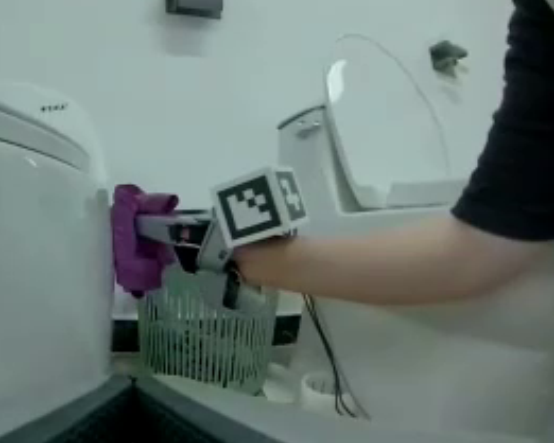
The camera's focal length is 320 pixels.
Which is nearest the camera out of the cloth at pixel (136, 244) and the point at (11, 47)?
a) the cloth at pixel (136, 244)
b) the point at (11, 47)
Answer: a) the cloth at pixel (136, 244)
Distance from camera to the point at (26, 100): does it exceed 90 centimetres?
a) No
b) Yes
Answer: a) No
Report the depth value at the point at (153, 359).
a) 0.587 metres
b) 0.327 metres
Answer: a) 0.587 metres
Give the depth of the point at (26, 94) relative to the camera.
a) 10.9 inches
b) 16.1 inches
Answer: b) 16.1 inches
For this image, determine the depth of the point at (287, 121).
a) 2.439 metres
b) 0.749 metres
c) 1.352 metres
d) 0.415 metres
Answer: b) 0.749 metres
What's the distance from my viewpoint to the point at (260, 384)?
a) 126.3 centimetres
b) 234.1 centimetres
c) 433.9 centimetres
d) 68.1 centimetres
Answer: d) 68.1 centimetres
